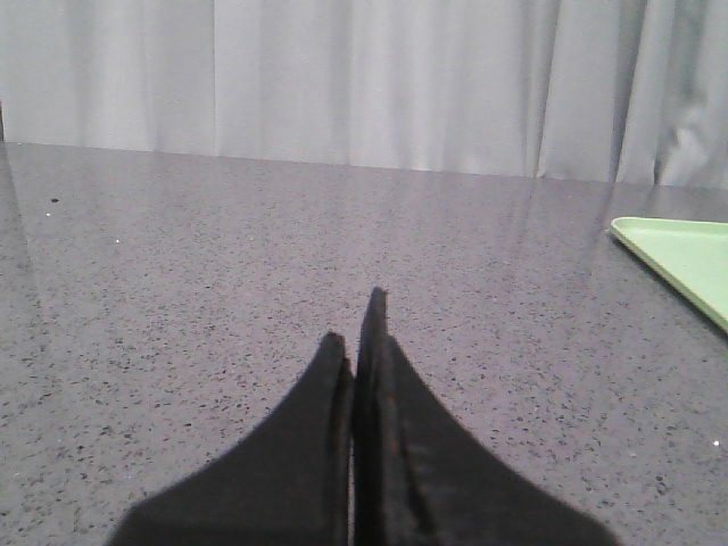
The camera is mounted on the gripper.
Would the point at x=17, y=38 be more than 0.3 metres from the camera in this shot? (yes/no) Yes.
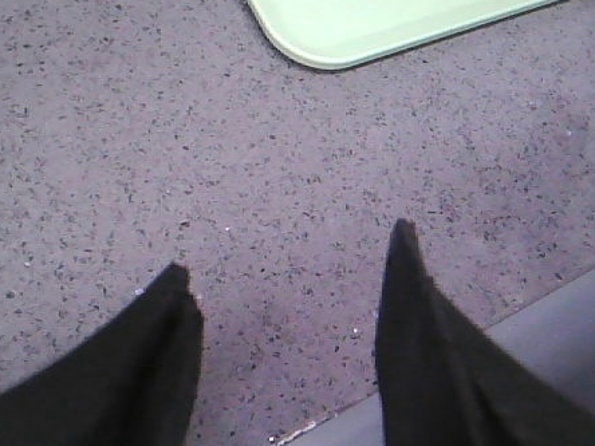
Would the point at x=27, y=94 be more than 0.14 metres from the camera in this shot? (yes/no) Yes.
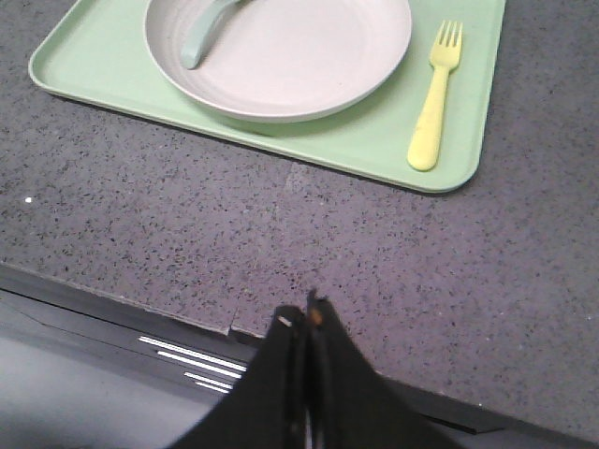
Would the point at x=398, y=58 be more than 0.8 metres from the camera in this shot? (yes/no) No.
